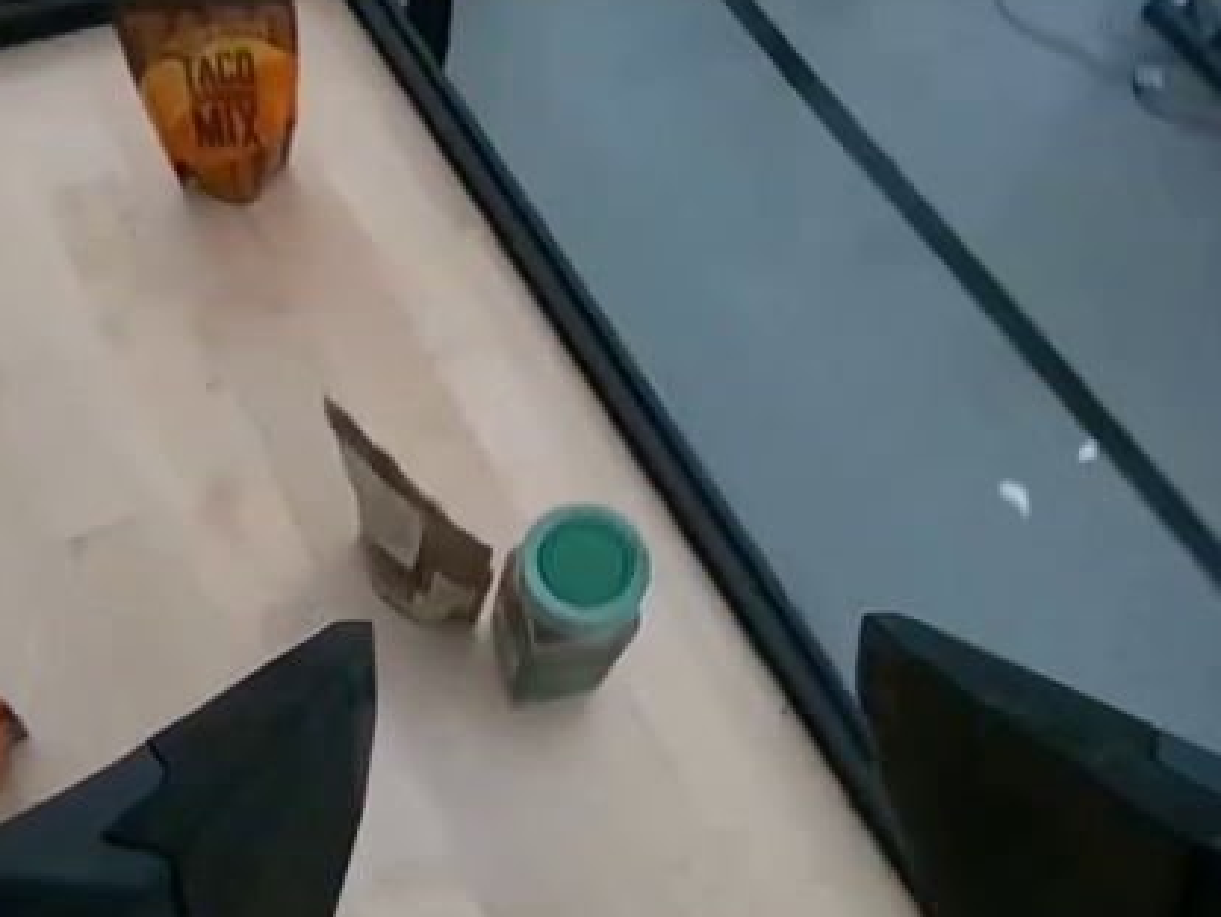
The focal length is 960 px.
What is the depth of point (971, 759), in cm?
8.1
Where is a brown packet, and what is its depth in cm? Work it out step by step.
Location: (207, 22)
Edge pixels: (145, 107), (296, 57)
Size in the image = √((296 - 145)² + (107 - 57)²) = 159 px
True size ≈ 7.6 cm
Depth = focal length · true size / size in the image = 960 · 7.6 / 159 = 45.9 cm
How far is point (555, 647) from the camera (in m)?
0.338
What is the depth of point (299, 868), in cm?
7.9
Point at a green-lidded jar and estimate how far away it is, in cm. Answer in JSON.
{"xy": [576, 579], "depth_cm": 32.3}
